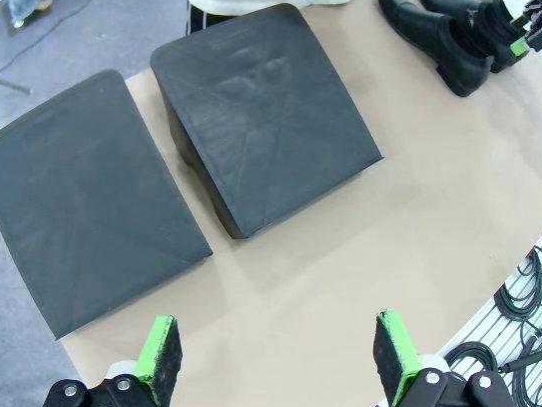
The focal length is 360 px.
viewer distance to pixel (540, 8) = 43 cm
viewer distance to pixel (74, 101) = 36 cm
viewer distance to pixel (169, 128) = 48 cm
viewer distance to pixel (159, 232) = 38 cm
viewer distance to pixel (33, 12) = 158 cm
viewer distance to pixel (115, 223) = 37 cm
